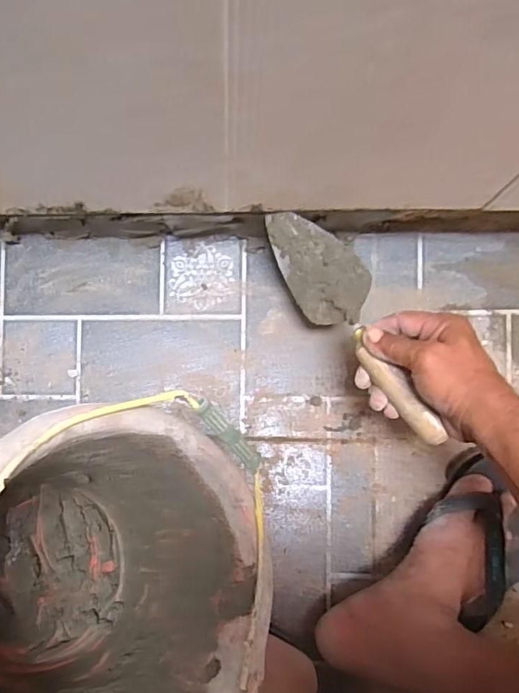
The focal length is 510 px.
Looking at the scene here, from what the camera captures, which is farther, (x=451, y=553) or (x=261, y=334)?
(x=261, y=334)

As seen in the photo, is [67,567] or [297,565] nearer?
[67,567]

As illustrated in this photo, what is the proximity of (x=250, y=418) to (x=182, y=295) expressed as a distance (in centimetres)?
17.1

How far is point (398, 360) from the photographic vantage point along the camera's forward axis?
1.595 feet

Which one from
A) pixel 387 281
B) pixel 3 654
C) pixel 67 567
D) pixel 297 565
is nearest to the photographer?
pixel 3 654

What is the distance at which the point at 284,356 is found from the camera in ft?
2.047

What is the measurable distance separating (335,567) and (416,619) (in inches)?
4.93

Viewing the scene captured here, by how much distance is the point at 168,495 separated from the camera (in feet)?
1.453

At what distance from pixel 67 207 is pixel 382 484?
0.470m

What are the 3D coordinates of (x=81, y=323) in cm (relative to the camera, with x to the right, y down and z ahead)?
(-22.2, -2.6, 61.0)

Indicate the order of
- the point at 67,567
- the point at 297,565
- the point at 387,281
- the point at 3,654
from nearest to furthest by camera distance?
1. the point at 3,654
2. the point at 67,567
3. the point at 297,565
4. the point at 387,281

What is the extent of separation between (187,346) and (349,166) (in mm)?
248

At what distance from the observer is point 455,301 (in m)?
0.657

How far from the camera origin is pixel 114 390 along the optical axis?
601mm

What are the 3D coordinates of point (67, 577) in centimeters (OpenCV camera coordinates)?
(-20.2, 24.4, 47.5)

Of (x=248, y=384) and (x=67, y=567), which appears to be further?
(x=248, y=384)

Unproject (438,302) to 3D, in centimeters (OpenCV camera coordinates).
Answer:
(19.9, -4.1, 65.3)

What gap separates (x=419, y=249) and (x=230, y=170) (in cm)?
28.0

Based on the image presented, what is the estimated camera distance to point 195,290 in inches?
24.81

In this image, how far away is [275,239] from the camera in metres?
0.582

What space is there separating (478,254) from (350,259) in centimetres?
19.4

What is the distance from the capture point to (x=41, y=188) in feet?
1.762

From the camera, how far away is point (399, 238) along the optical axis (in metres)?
0.668
